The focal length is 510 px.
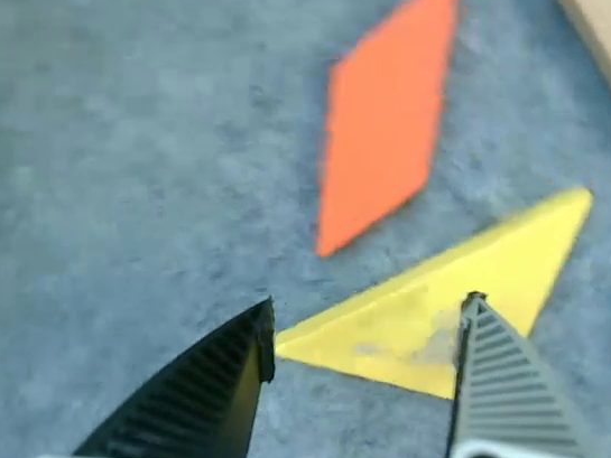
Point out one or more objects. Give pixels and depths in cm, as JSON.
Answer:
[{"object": "yellow triangle", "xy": [510, 263], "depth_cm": 13.1}]

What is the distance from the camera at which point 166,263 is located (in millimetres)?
147

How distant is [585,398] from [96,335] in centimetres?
15.1

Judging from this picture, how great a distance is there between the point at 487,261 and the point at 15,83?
0.129 m

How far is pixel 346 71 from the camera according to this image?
11.8cm

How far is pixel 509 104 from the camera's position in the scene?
124mm

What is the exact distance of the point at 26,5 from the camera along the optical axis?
122mm

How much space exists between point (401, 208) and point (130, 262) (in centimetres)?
7.9

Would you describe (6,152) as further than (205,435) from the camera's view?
Yes

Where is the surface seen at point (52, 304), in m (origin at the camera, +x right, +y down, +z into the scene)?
(-0.077, 0.023, 0.155)

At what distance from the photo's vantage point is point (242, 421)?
104 millimetres

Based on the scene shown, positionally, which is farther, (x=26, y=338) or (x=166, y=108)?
(x=26, y=338)

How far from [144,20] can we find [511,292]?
115 millimetres

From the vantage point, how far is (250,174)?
5.30 inches

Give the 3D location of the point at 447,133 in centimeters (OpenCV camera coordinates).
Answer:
(3.5, -2.4, 12.7)

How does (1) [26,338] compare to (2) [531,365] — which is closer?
(2) [531,365]

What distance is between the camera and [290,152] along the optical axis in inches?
5.19

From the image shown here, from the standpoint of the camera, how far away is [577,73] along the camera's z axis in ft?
0.394
